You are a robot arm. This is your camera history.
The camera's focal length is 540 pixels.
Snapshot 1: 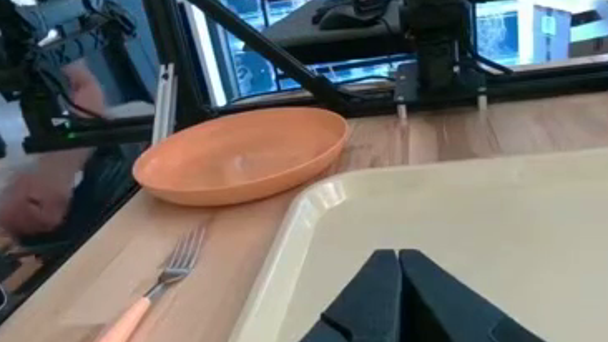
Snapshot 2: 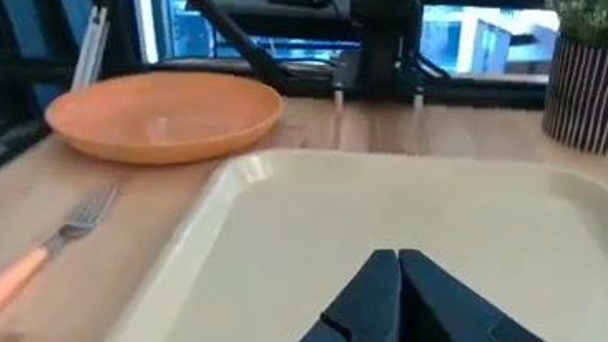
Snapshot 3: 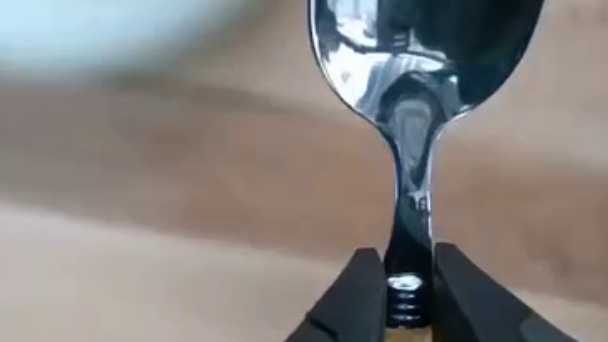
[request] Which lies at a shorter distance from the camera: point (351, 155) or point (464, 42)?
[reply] Point (464, 42) is nearer the lens.
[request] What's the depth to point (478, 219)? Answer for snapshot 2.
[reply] That's 44.0 centimetres.
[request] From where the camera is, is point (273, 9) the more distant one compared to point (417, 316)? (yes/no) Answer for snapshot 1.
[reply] yes
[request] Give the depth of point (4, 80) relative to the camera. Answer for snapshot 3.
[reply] It's 15.4 centimetres away.
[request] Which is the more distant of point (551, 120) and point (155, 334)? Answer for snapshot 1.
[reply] Point (551, 120) is the more distant one.
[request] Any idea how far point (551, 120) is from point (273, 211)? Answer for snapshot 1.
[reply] About 34.9 centimetres apart.
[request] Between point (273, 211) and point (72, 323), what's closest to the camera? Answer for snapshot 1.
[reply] The nearer one is point (72, 323).
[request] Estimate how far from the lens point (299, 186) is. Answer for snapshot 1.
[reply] Maybe 56.4 centimetres.
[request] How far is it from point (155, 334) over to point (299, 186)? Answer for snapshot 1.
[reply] It comes to 22.7 centimetres.
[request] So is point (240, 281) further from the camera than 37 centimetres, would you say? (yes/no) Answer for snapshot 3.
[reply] no
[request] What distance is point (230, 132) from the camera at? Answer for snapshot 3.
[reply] It's about 15.5 centimetres away.
